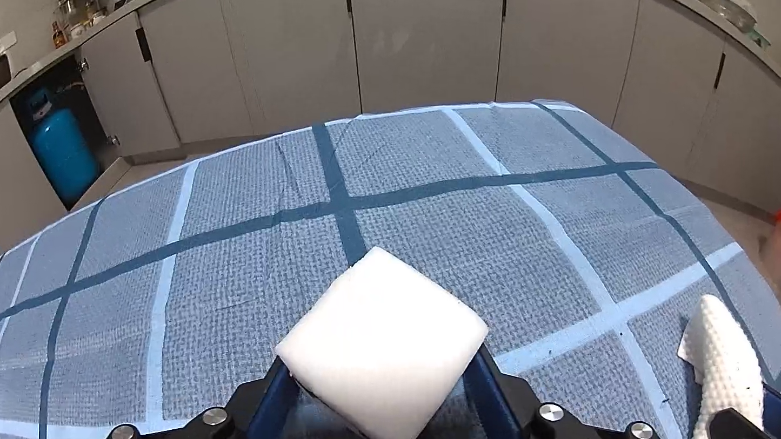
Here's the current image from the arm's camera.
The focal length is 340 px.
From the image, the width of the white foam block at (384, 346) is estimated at 51 mm.
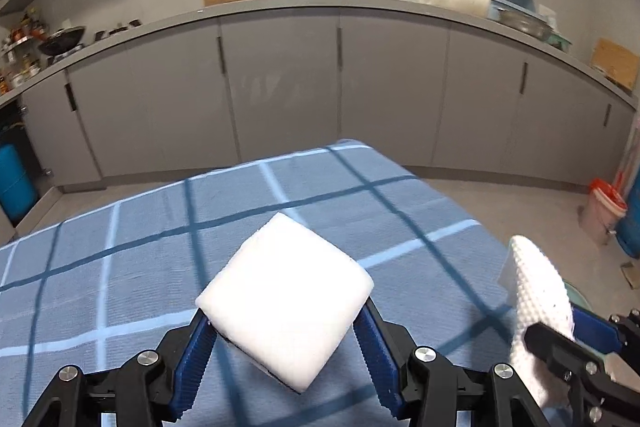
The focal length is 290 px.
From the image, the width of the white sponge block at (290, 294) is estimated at 50 mm.
